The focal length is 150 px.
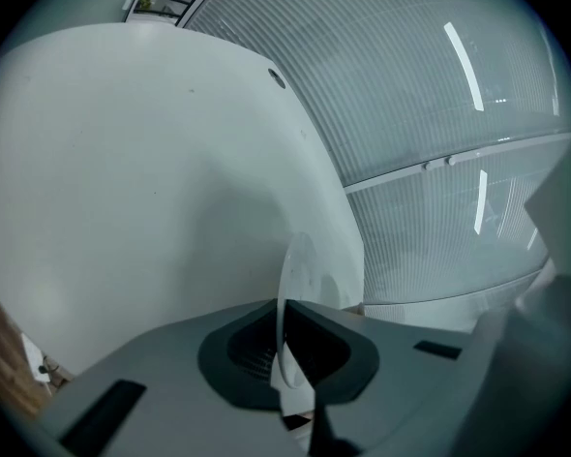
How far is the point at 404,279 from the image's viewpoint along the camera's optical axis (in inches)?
33.31

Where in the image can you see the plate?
(295, 277)

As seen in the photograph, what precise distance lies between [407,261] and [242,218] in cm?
102.6

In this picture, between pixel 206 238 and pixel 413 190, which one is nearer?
pixel 206 238

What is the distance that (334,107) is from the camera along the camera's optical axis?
436mm

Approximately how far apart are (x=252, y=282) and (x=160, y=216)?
100mm

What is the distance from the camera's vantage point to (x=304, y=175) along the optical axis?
0.951 feet

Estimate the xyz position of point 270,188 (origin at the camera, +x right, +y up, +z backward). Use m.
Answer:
(-0.020, 0.055, -0.195)

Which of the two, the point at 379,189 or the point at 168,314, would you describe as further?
the point at 379,189

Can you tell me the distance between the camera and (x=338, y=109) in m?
0.437

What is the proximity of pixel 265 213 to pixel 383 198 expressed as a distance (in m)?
0.630

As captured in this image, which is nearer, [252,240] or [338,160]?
[252,240]

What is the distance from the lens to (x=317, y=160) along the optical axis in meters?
0.383

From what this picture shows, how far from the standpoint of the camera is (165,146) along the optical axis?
92 millimetres

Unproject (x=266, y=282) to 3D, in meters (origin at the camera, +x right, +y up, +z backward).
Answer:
(-0.021, -0.059, -0.154)

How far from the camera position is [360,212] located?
0.668 meters

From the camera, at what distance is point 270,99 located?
254mm

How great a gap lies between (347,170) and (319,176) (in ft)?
0.978
